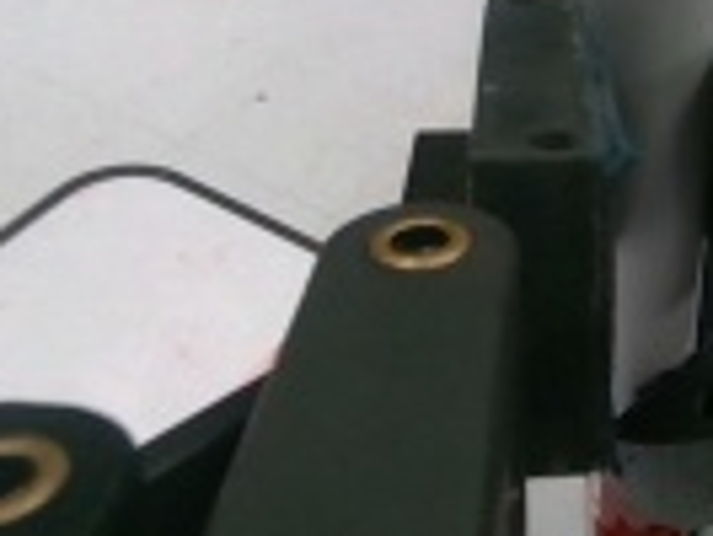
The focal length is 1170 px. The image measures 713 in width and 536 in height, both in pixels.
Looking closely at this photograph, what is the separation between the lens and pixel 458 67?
329 millimetres

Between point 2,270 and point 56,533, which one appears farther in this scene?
point 2,270

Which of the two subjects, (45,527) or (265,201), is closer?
(45,527)

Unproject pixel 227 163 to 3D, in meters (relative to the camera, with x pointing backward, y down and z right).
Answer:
(-0.297, -0.026, -0.030)

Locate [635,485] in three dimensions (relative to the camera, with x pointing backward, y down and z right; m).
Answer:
(-0.123, 0.023, 0.029)

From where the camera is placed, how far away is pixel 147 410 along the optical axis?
0.241m

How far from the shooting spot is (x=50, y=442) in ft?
0.220

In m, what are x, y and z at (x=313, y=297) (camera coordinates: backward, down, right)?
(-0.074, 0.002, -0.002)

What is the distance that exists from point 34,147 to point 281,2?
0.088m

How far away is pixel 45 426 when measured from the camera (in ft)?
0.224

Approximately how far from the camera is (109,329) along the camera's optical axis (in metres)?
0.254

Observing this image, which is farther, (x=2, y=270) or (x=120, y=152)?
(x=120, y=152)

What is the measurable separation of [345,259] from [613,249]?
0.020m

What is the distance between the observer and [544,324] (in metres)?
0.085

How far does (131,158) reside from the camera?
0.975ft

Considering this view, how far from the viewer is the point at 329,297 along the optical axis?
2.90 inches

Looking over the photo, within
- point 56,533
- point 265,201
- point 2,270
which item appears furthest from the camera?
point 265,201

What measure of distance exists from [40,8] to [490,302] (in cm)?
29.2

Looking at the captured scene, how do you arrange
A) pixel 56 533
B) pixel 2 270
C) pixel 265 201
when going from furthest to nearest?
1. pixel 265 201
2. pixel 2 270
3. pixel 56 533

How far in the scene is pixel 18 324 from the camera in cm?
25.5

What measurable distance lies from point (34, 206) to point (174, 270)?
0.037 metres

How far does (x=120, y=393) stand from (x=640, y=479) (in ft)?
0.471

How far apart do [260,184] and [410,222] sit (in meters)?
0.214
